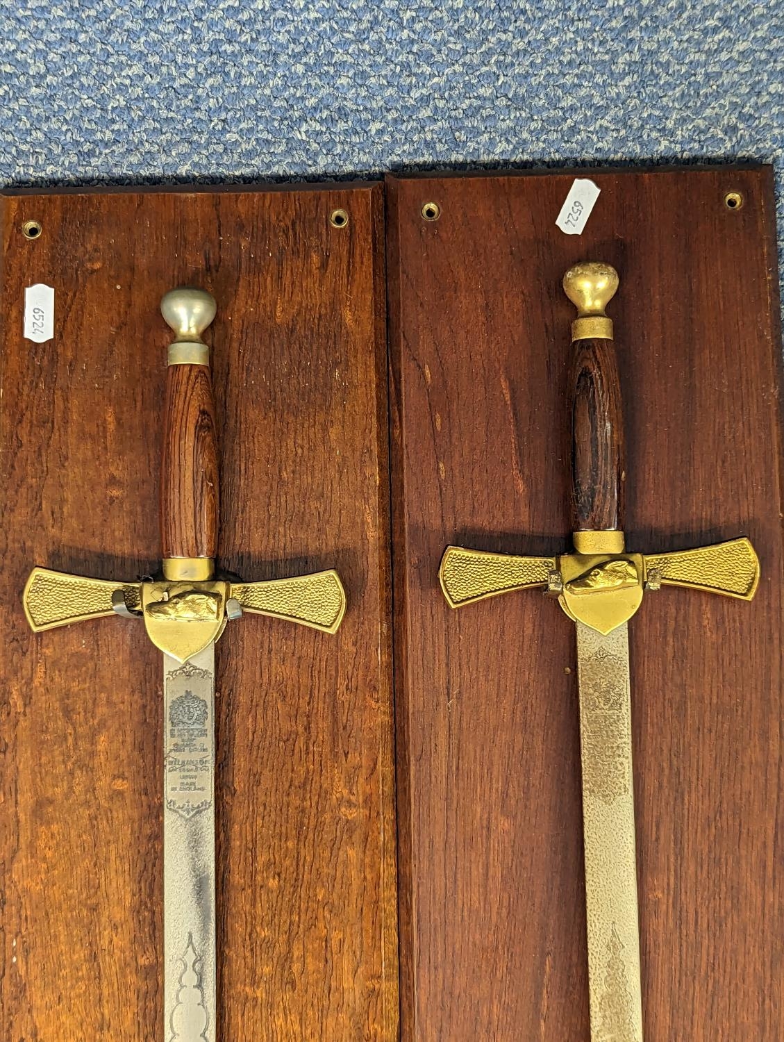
From where the picture was taken, the brass pommel at (187, 324) is about 82 cm away.
Physically, the brass pommel at (187, 324) is about 5 cm in length.
